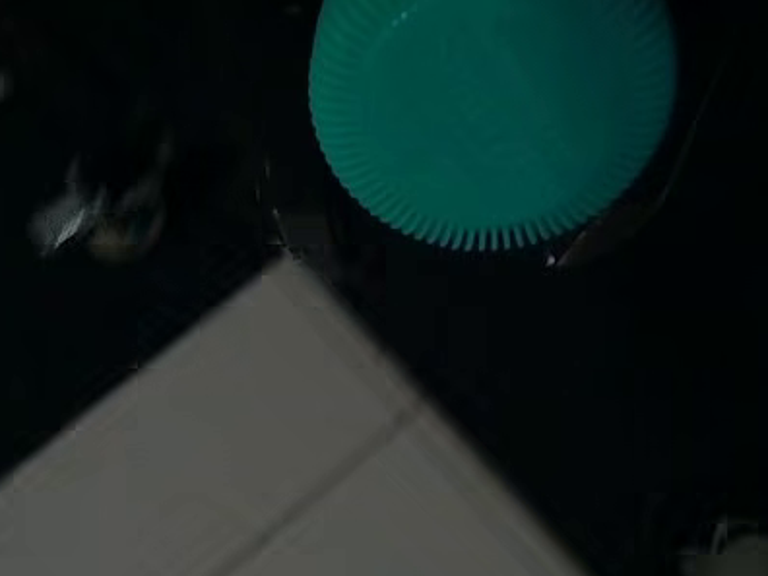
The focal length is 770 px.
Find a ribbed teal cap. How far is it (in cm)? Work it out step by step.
Pixel: (495, 76)
Edge pixels: (311, 62), (677, 62)
Span in pixels = 677 − 311 = 366 px
True span ≈ 3.3 cm
Depth = focal length × true span ÷ span in pixels = 770 × 3.3 ÷ 366 = 6.9 cm
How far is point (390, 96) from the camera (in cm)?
6.8
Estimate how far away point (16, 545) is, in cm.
67.1
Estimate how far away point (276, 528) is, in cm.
64.2
